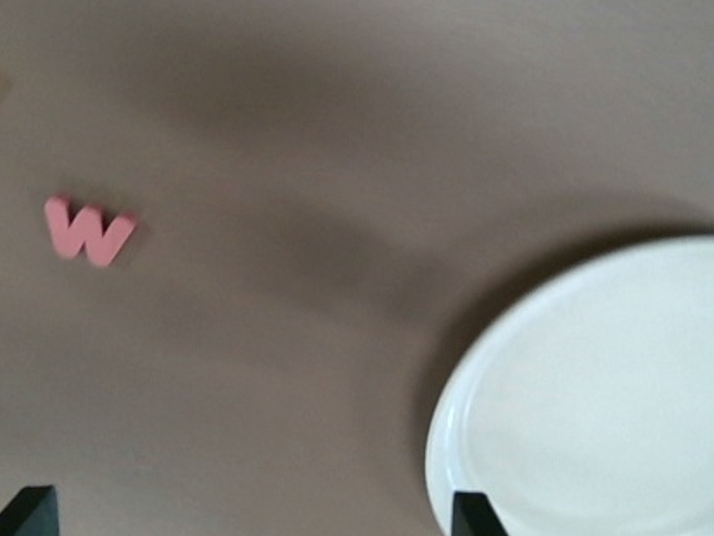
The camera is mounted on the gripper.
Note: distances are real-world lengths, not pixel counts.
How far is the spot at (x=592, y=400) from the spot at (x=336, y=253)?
approx 13 centimeters
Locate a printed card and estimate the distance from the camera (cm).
I'd need a view that shows the printed card, and this one doesn't.
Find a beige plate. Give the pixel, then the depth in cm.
(x=664, y=424), 31 centimeters
